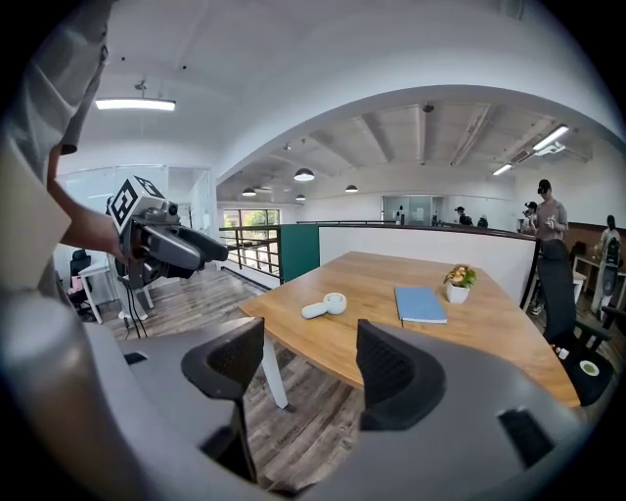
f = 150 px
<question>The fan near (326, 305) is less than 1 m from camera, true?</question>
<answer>yes</answer>
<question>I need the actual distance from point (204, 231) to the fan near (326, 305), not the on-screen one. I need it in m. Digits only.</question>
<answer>4.08</answer>
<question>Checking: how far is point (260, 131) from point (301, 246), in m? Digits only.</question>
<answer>1.88</answer>
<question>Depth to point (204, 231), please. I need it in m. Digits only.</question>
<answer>3.29</answer>
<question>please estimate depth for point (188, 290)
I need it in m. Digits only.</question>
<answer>2.12</answer>
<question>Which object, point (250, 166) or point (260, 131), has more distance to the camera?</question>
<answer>point (250, 166)</answer>
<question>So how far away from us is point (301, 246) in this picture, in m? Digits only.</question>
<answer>1.68</answer>
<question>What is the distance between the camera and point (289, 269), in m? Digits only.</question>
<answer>1.90</answer>
